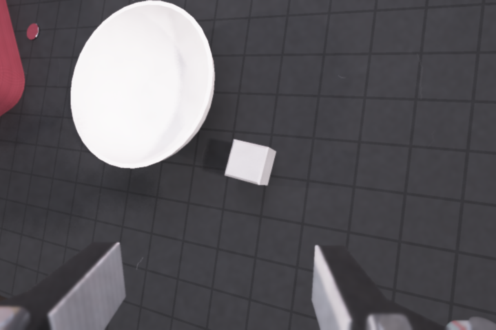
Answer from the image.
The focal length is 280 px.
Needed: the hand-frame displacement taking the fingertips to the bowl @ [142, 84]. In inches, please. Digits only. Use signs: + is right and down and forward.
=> -3.6, -2.5, 7.4
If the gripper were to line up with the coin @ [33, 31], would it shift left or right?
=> left
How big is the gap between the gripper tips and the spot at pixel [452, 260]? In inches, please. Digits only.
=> 6.6
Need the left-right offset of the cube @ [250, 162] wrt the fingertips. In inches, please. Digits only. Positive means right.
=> 0.3
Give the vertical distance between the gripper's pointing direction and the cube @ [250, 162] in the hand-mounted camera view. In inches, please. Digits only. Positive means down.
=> -0.3
